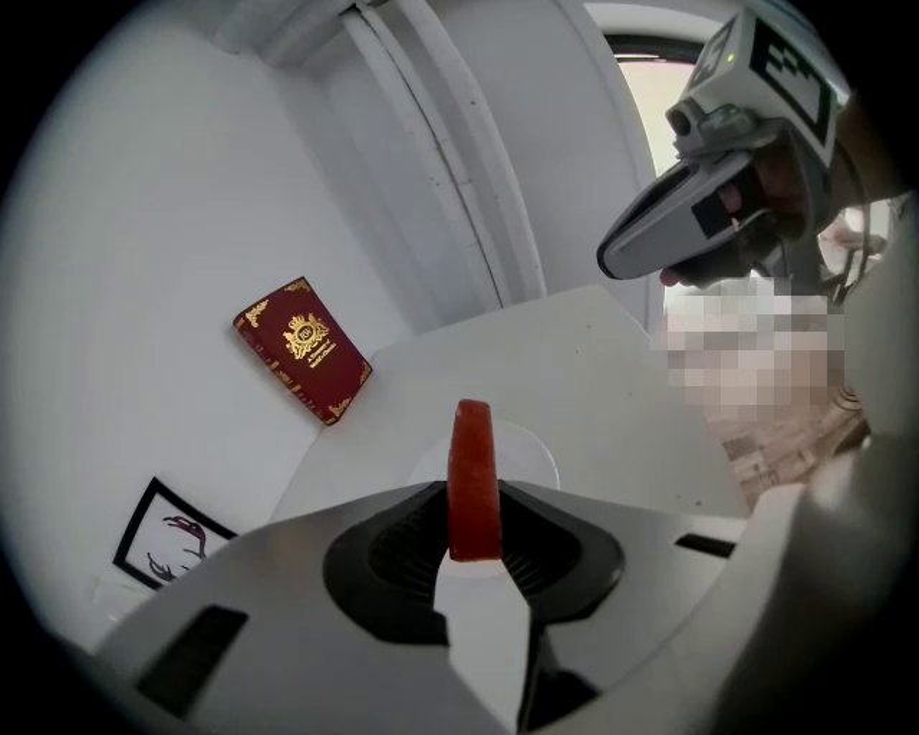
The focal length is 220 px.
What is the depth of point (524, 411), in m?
0.247
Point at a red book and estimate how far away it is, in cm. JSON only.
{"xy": [302, 349], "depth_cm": 36.5}
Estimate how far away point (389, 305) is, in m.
0.724
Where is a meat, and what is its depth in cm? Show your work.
Position in the image: (471, 475)
Edges: (448, 481), (496, 480)
Size in the image = √((496 - 448)² + (481 - 480)²) = 48 px
True size ≈ 2.0 cm
Distance from the camera = focal length · true size / size in the image = 220 · 2.0 / 48 = 9.2 cm
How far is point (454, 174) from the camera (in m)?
0.555
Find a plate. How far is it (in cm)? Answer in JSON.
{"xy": [534, 457], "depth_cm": 19.0}
